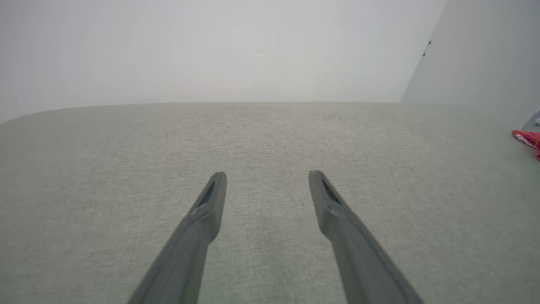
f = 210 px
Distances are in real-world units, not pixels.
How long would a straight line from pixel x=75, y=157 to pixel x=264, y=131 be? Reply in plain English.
The segment joining pixel x=75, y=157 and pixel x=264, y=131 has a length of 23.7 centimeters.
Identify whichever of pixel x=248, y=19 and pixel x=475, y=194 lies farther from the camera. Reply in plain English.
Of pixel x=248, y=19 and pixel x=475, y=194, the one with the larger depth is pixel x=248, y=19.
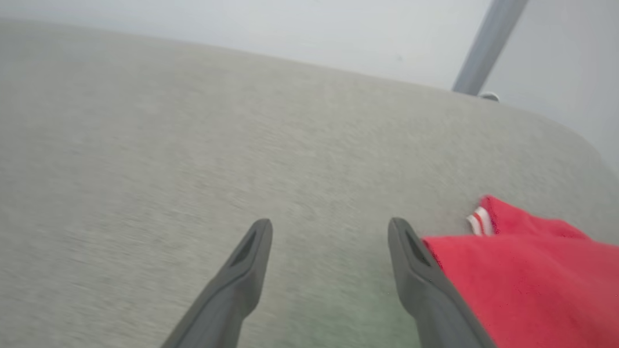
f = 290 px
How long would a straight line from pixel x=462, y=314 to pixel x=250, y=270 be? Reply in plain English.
The segment joining pixel x=462, y=314 and pixel x=250, y=270 has a length of 5.6 centimeters.
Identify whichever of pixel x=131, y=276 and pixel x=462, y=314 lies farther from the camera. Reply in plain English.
Of pixel x=131, y=276 and pixel x=462, y=314, the one with the larger depth is pixel x=131, y=276.
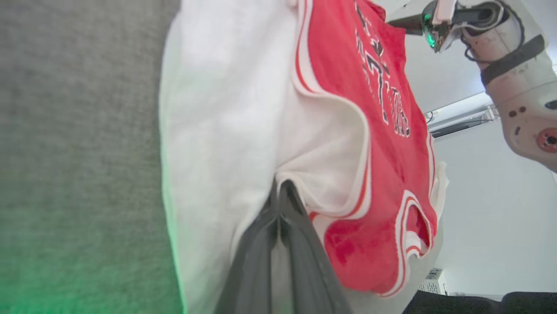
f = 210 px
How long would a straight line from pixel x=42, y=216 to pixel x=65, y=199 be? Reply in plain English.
The segment joining pixel x=42, y=216 and pixel x=65, y=199 has a length of 0.5 centimeters.
